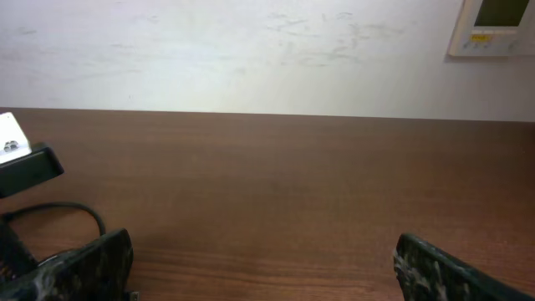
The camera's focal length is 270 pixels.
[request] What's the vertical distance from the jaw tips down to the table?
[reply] 16.9 centimeters
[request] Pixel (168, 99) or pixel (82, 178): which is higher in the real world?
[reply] pixel (168, 99)
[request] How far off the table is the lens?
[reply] 24.7 centimeters
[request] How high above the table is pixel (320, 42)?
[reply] 15.8 centimeters
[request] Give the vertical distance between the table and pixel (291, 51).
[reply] 14.0 centimeters
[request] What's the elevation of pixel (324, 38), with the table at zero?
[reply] 16.6 centimeters
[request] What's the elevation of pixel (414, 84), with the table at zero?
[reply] 7.8 centimeters
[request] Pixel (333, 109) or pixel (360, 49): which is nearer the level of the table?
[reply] pixel (333, 109)
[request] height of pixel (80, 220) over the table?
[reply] 0.0 centimeters
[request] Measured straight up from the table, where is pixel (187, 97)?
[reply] 3.6 centimeters
